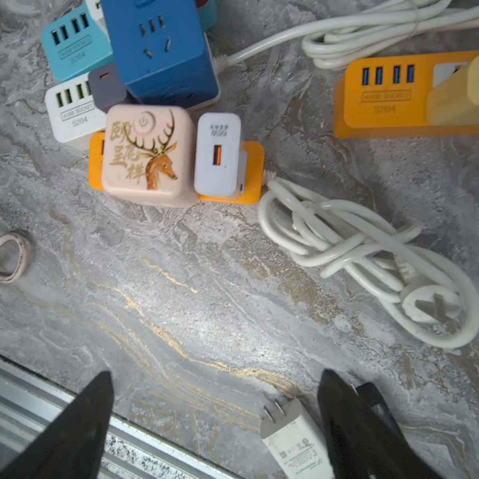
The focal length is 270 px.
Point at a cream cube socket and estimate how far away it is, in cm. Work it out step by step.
Location: (148, 150)
Edges: (103, 153), (193, 157)
Apparent span = √((193 - 103)² + (157 - 153)²) = 90 px
Actual span ≈ 5.9 cm
Depth = focal length × actual span / apparent span = 270 × 5.9 / 90 = 17.7 cm
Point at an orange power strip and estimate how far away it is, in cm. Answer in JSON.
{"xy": [385, 85], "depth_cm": 20.6}
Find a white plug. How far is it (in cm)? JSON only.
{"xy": [220, 155], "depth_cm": 17.6}
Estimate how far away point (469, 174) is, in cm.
23.0
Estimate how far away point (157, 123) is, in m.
0.173
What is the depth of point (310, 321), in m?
0.255
